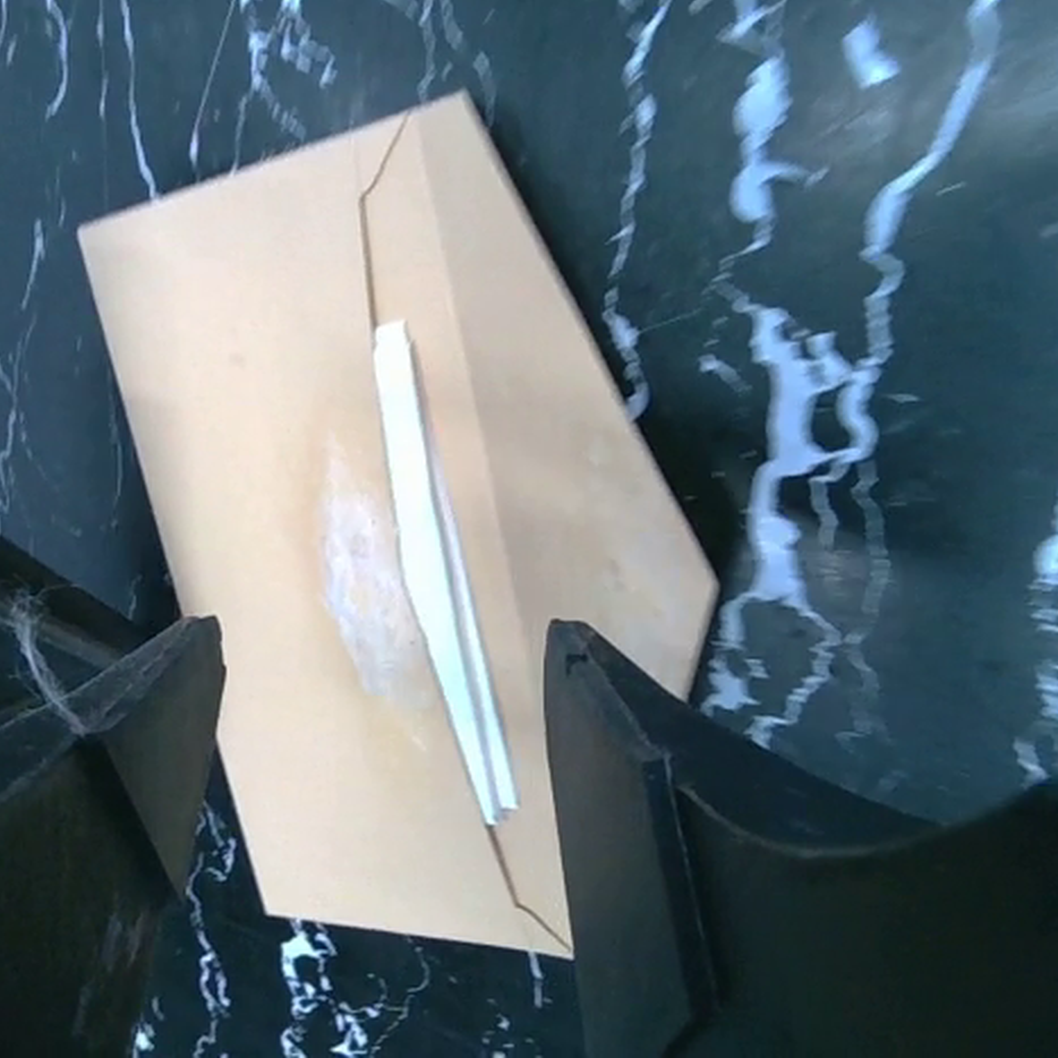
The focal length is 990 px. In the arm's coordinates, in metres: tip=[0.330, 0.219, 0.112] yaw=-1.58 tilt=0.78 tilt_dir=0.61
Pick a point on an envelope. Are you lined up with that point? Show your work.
Envelope: pixel (368, 232)
Going straight down, the gripper lands at: (587, 509)
Gap right in the image ~ -0.058 m
Gap up in the image ~ 0.062 m
Image right, in the arm's axes = (cos(yaw), sin(yaw)) = (cos(-1.58), sin(-1.58)) = (-0.009, -1.000)
Image up, in the arm's axes = (-sin(yaw), cos(yaw)) = (1.000, -0.009)
Move = gap right * image right + gap up * image up = -0.058 * (-0.009, -1.000) + 0.062 * (1.000, -0.009) = (0.063, 0.057) m
New position = tip + move = (0.330, 0.219) + (0.063, 0.057) = (0.393, 0.276) m
Distance to move = sqrt(0.063**2 + 0.057**2) = 0.085 m
Lined up (within 0.02 m)? 0.085 >= 0.02, so no
